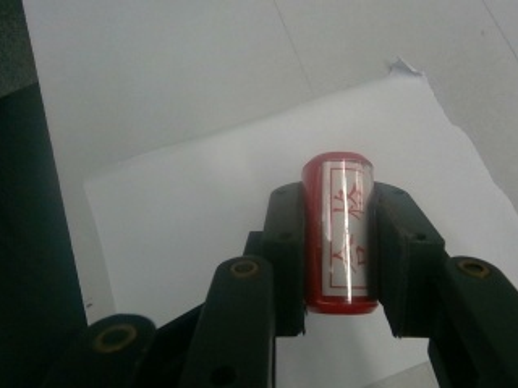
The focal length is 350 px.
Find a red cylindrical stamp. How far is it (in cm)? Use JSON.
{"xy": [337, 172], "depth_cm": 9.6}
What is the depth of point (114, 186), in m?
0.136
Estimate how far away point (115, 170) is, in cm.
13.8
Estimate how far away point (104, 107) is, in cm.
14.4
